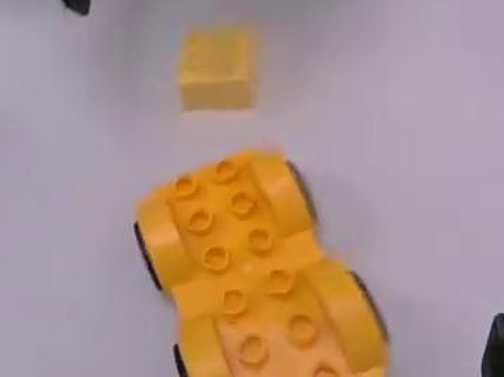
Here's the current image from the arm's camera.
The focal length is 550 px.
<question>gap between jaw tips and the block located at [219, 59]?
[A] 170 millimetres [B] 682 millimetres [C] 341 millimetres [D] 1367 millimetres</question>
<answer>A</answer>
